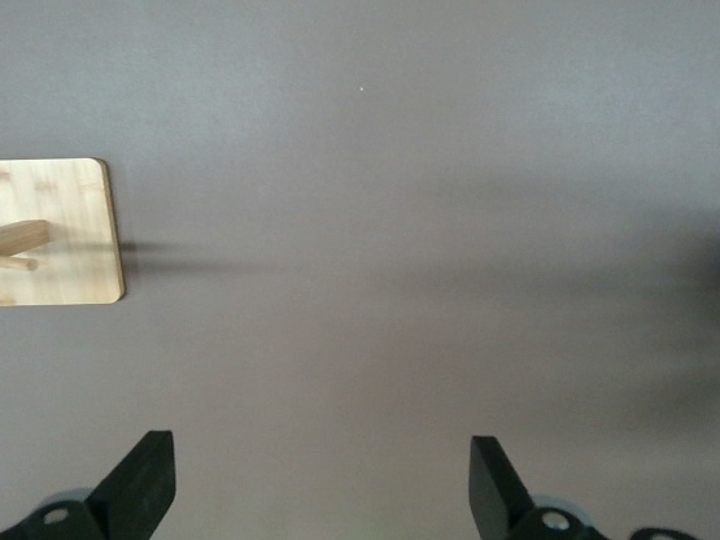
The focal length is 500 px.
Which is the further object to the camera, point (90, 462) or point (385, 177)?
point (90, 462)

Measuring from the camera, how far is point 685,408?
2.066ft

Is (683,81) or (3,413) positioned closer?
(683,81)

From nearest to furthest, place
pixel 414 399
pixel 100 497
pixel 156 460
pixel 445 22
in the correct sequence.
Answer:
pixel 100 497 → pixel 156 460 → pixel 445 22 → pixel 414 399

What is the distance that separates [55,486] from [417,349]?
1.616ft

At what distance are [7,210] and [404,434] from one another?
0.520 metres

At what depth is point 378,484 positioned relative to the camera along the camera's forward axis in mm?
643

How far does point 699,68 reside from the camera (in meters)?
0.529

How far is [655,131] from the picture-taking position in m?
0.543

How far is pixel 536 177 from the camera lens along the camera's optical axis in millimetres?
551

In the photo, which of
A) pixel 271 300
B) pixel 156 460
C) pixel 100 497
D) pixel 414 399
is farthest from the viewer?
pixel 414 399

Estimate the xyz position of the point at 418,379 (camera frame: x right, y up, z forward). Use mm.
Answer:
(70, -133, 607)

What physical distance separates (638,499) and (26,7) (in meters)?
0.914

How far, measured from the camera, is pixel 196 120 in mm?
524

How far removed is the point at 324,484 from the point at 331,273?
0.922ft

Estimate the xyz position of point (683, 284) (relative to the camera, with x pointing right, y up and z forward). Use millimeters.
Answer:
(379, -18, 589)

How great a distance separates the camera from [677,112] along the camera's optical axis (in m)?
0.539

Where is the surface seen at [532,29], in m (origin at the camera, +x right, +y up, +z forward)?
(0.176, 0.245, 0.513)

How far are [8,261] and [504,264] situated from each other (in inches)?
18.90

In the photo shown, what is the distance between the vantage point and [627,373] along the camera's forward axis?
2.018 ft

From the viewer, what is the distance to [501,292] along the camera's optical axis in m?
0.583

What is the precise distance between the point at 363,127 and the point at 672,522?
65.9 centimetres

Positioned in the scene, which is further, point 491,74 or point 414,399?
point 414,399
